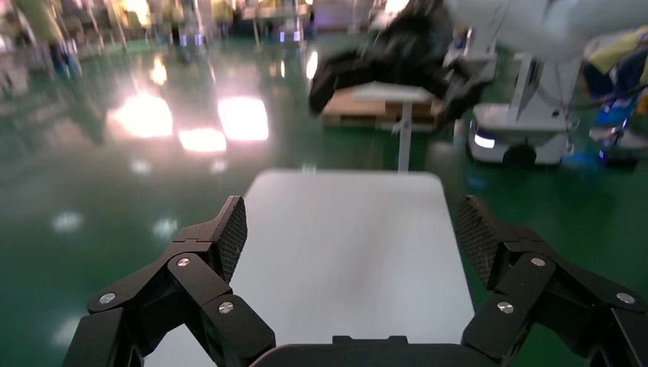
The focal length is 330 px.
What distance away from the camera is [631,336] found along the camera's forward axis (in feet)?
0.258

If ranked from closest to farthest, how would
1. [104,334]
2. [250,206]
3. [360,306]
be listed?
[104,334]
[360,306]
[250,206]

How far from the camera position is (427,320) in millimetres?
533

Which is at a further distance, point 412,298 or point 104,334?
point 412,298

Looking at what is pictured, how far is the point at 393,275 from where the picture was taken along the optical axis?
0.611m

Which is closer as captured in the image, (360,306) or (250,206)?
(360,306)

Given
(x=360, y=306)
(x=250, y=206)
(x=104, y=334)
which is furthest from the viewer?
(x=250, y=206)

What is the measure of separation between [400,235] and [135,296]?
0.646m

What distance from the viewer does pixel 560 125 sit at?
152.1 cm

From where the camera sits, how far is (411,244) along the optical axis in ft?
2.218

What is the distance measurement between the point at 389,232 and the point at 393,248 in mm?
49

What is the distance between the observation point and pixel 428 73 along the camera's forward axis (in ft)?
1.148

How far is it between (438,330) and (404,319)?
5.3cm

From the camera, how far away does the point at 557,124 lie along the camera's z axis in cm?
152.7

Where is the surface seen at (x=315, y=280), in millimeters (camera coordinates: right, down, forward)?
(-16, 169, 608)

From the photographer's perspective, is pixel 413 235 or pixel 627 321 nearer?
pixel 627 321

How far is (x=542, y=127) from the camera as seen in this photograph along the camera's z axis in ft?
5.067

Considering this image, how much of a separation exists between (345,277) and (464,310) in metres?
0.209

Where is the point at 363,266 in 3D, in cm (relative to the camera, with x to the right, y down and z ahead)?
(7.3, 15.0, 63.1)

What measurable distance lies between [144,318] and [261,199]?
0.722 metres

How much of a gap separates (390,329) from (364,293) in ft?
0.252

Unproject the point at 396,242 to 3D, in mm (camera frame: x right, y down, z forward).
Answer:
(147, 113, 680)

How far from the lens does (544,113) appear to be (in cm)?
153.9
